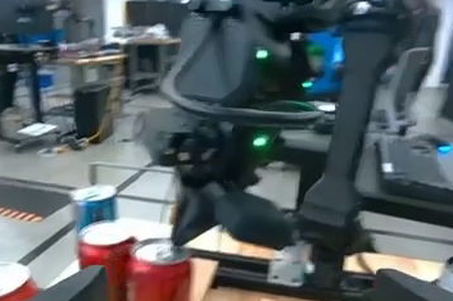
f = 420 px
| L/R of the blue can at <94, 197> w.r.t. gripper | left |
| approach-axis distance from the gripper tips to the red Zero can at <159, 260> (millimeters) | 263 |
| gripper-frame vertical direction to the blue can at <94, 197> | down |
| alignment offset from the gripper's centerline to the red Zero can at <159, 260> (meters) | left 0.055; down 0.125 |
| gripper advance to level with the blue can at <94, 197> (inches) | 14.7 |
